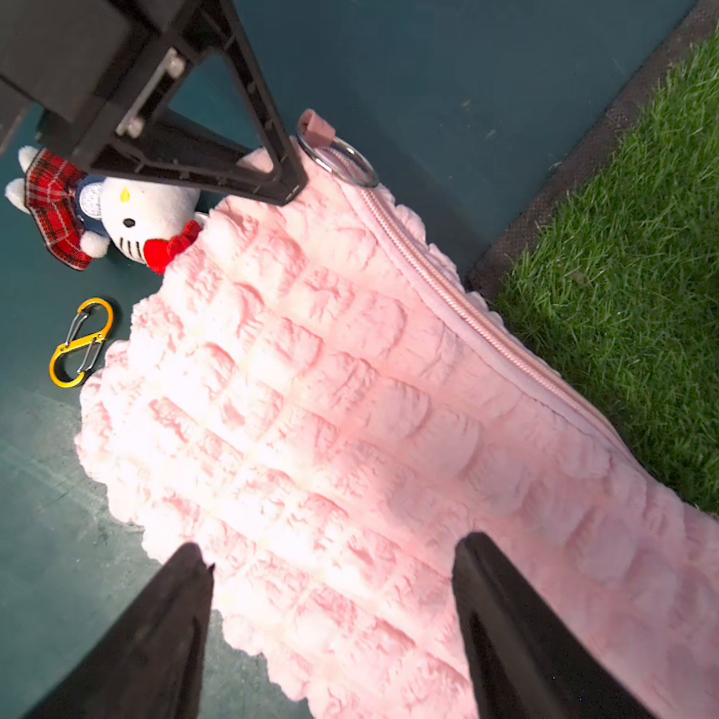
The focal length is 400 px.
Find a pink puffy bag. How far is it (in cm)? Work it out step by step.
Pixel: (368, 404)
Opposite edges: (268, 677), (562, 379)
Size in pixels = sqrt((562 - 268)**2 + (677 - 379)**2) = 419 px
Physical size ~ 16.4 cm
Distance from the camera = focal length * physical size / size in pixels = 400 * 16.4 / 419 = 15.7 cm
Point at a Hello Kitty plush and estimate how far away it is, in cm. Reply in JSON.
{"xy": [130, 211], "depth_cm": 20.4}
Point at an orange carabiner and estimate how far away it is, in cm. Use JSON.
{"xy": [81, 343], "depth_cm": 23.5}
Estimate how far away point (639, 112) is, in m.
0.242
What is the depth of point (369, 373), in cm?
16.3
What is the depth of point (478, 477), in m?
0.156
